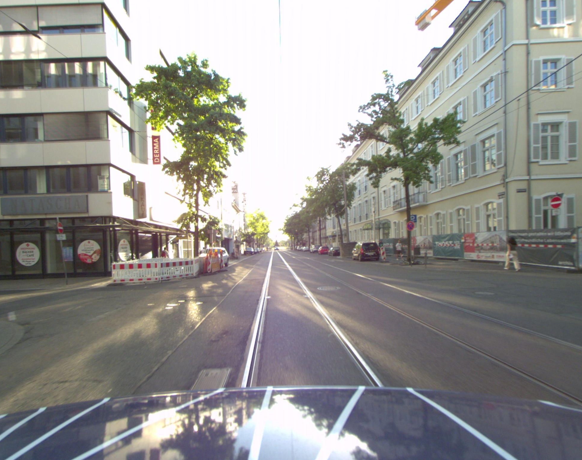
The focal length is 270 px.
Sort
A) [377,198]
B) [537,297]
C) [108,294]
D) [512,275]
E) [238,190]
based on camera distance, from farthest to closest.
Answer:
1. [238,190]
2. [377,198]
3. [512,275]
4. [108,294]
5. [537,297]

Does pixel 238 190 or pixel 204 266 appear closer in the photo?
pixel 204 266

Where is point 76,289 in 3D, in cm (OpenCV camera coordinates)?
(-1047, 289, 1224)

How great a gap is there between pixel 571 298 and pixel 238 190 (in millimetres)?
72928

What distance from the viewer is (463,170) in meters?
21.1

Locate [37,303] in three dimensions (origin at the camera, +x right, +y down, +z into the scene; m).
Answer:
(-8.97, 2.57, 8.73)

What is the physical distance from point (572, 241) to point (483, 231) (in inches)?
239

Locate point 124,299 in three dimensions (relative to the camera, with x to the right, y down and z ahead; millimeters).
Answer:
(-6067, 2497, 9202)

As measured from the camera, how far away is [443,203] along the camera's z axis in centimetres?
2298

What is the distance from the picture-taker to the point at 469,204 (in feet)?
66.0

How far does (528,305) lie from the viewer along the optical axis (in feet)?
23.4

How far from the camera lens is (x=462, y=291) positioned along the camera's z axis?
929cm

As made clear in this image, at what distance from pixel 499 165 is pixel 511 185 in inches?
60.9

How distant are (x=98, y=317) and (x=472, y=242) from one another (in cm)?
2096

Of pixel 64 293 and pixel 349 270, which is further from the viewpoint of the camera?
pixel 349 270

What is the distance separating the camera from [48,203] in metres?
14.7

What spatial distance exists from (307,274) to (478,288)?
26.9ft

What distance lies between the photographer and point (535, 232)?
14.5 metres

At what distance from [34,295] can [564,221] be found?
88.9 feet

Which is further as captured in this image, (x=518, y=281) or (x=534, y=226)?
(x=534, y=226)

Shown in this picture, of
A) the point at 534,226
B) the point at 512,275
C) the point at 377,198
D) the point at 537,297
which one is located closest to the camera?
the point at 537,297

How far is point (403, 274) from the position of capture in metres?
14.8

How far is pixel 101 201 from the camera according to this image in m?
15.0
